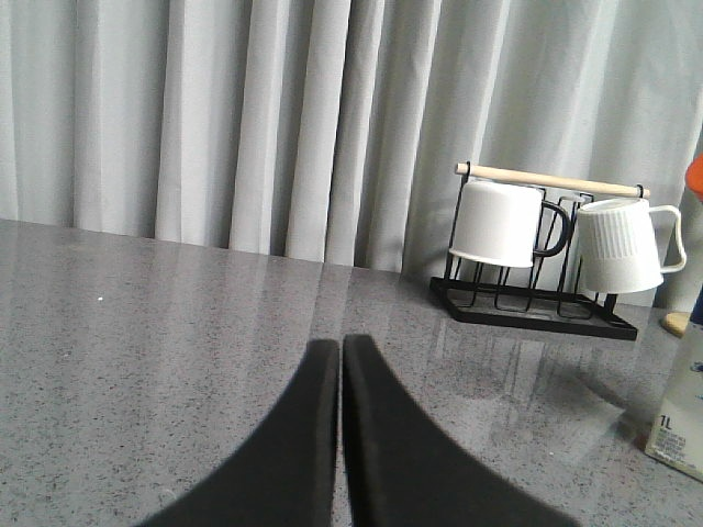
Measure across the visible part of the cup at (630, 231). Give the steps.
Actual span ≈ 10.5 cm
Endpoints: (626, 198), (637, 290)
Apparent span = sqrt((637 - 626)^2 + (290 - 198)^2) = 93 px
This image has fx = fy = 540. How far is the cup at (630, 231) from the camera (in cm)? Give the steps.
Distance from the camera = focal length * actual span / apparent span = 540 * 10.5 / 93 = 61.0 cm
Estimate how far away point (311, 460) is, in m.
0.071
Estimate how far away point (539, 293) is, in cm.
75.0
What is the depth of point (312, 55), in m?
0.731
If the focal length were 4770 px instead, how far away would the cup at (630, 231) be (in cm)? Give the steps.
Distance from the camera = focal length * actual span / apparent span = 4770 * 10.5 / 93 = 538.5 cm
